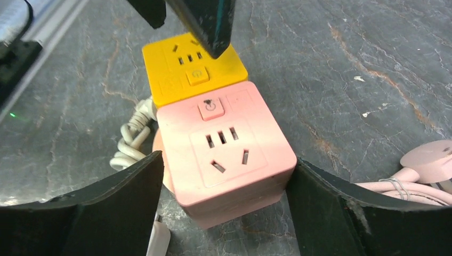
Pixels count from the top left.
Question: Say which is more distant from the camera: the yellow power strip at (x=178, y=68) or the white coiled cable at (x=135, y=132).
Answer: white coiled cable

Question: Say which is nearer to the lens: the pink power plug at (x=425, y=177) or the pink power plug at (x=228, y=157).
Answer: pink power plug at (x=228, y=157)

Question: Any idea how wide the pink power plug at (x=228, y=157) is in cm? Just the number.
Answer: 5.8

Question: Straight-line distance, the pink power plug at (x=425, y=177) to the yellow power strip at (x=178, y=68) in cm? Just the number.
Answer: 19.0

